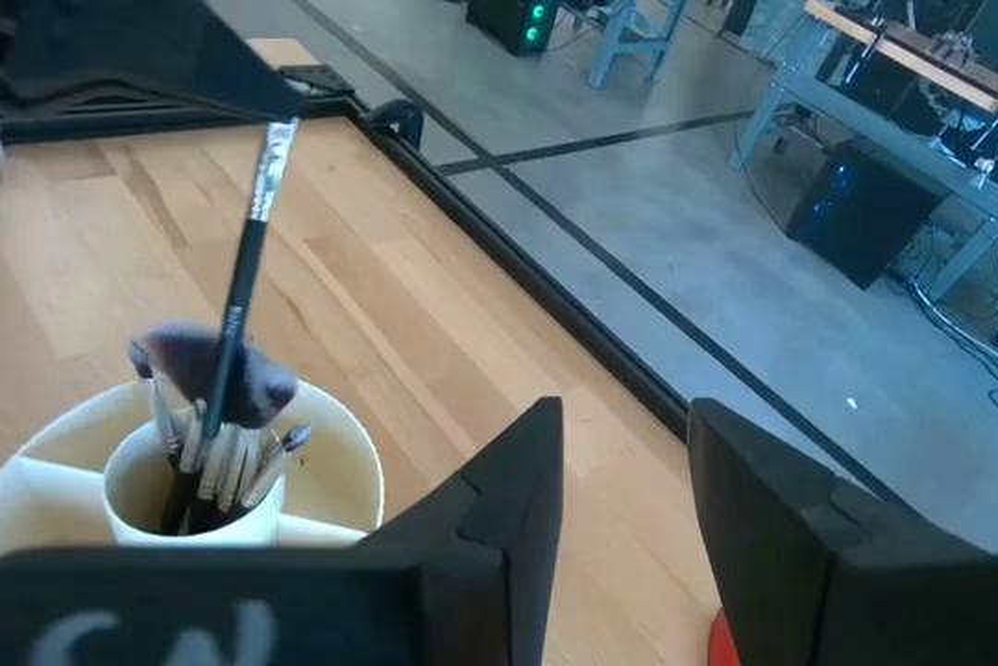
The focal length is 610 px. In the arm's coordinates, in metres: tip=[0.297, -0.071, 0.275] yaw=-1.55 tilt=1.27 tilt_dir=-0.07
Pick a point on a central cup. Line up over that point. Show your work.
Central cup: at (204, 485)
Spot straight below the gripper: below the picture
Offset right in the picture ≈ -0.129 m
Offset up in the picture ≈ 0.084 m
Picture right, in the arm's axes = (cos(yaw), sin(yaw)) = (cos(-1.55), sin(-1.55)) = (0.021, -1.000)
Picture up, in the arm's axes = (-sin(yaw), cos(yaw)) = (1.000, 0.021)
Move = offset right × picture right + offset up × picture up = -0.129 × (0.021, -1.000) + 0.084 × (1.000, 0.021) = (0.081, 0.131) m
Target = tip + move = (0.297, -0.071) + (0.081, 0.131) = (0.378, 0.060) m
Length of the move = √(0.081² + 0.131²) = 0.154 m
Lined up before moving (within 0.02 m)? 0.154 ≥ 0.02, so no
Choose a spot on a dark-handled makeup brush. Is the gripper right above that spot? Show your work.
Dark-handled makeup brush: at (233, 343)
Spot straight below the gripper: below the picture
Offset right in the picture ≈ -0.122 m
Offset up in the picture ≈ 0.108 m
Picture right, in the arm's axes = (cos(yaw), sin(yaw)) = (cos(-1.55), sin(-1.55)) = (0.021, -1.000)
Picture up, in the arm's axes = (-sin(yaw), cos(yaw)) = (1.000, 0.021)
Move = offset right × picture right + offset up × picture up = -0.122 × (0.021, -1.000) + 0.108 × (1.000, 0.021) = (0.105, 0.124) m
Target = tip + move = (0.297, -0.071) + (0.105, 0.124) = (0.402, 0.053) m
Length of the move = √(0.105² + 0.124²) = 0.162 m
Lined up (within 0.02 m)? 0.162 ≥ 0.02, so no
